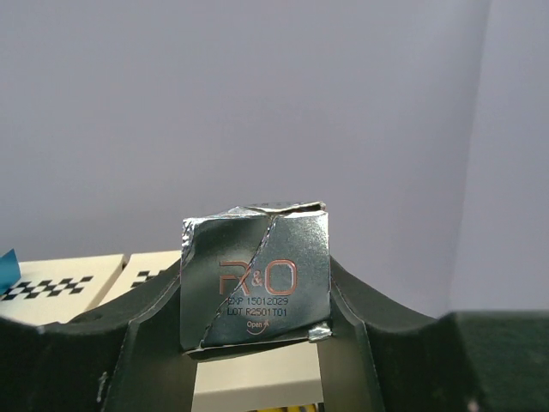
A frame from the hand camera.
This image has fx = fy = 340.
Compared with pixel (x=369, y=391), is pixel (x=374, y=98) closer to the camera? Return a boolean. false
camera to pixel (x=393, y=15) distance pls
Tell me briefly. Roughly 0.648 m from the viewpoint.
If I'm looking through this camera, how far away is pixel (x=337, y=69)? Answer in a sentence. The depth is 0.642 m.
